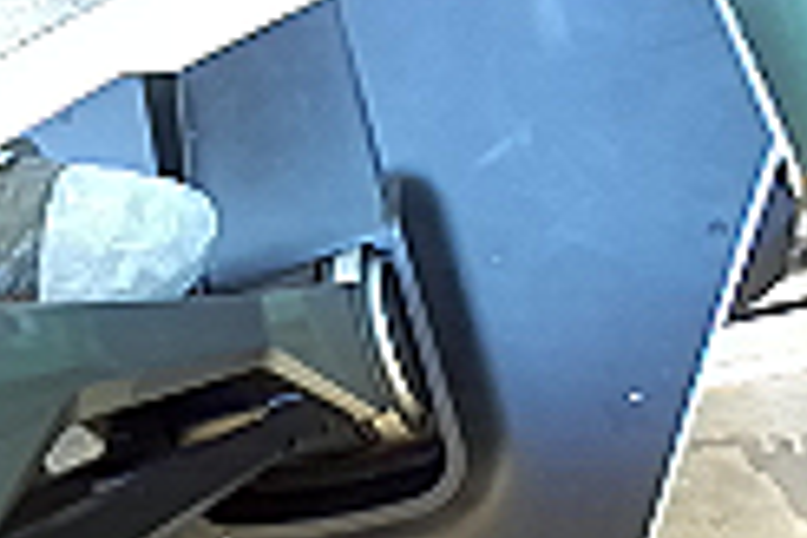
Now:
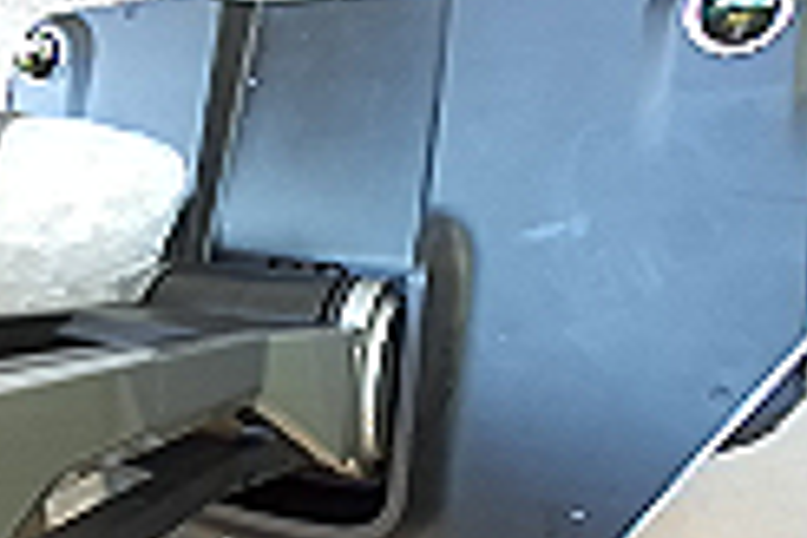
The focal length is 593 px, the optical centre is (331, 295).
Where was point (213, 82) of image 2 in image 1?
[156, 146]
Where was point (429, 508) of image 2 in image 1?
[490, 443]
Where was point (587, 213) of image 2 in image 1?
[526, 122]
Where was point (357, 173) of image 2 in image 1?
[311, 177]
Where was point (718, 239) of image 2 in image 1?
[652, 96]
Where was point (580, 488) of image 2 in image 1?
[628, 371]
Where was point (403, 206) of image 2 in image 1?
[361, 187]
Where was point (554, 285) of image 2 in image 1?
[523, 195]
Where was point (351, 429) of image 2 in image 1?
[379, 380]
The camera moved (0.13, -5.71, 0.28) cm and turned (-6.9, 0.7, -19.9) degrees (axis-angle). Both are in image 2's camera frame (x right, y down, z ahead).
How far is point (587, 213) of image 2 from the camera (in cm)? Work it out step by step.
Same point in image 1: (526, 122)
Lens distortion: small
Corrected for the turn = (526, 122) rotated by (6.9, -0.7, 19.9) degrees = (586, 123)
Shift in y = 123 - 213 = -90 px
Pixels from centre = 123 - 295 = -172 px
Depth = (focal length · move down - pixels from centre · move ahead) / shift = (593 · (-5.71) - (-172) · 0.28) / (-90) = (-3386.03 - (-48.16)) / (-90) = -3337.87 / (-90) = 37.1 cm
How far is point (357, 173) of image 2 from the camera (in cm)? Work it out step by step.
Same point in image 1: (311, 177)
Lens distortion: small
Corrected for the turn = (311, 177) rotated by (6.9, -0.7, 19.9) degrees = (358, 101)
Shift in y = 101 - 173 = -72 px
Pixels from centre = 101 - 295 = -194 px
Depth = (focal length · move down - pixels from centre · move ahead) / shift = (593 · (-5.71) - (-194) · 0.28) / (-72) = (-3386.03 - (-54.32)) / (-72) = -3331.71 / (-72) = 46.3 cm
